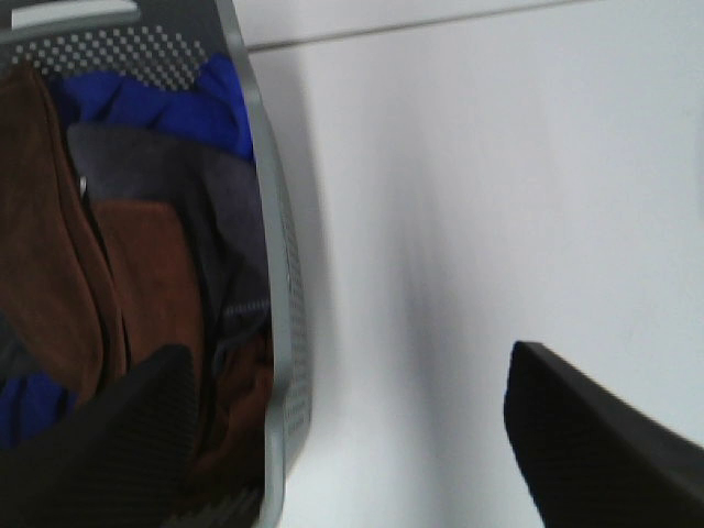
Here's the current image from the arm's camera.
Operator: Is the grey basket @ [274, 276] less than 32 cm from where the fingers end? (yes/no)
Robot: Yes.
